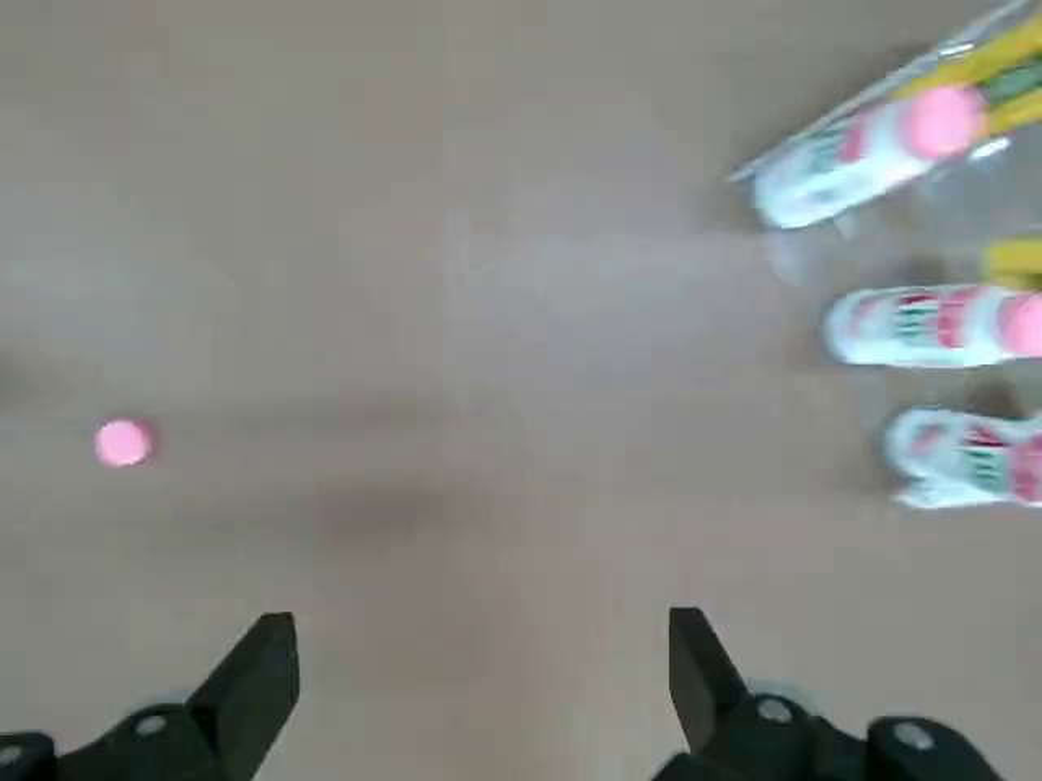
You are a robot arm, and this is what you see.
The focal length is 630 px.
1. Confirm or deny: the pink cap is wider than 10cm. (Y/N)
N
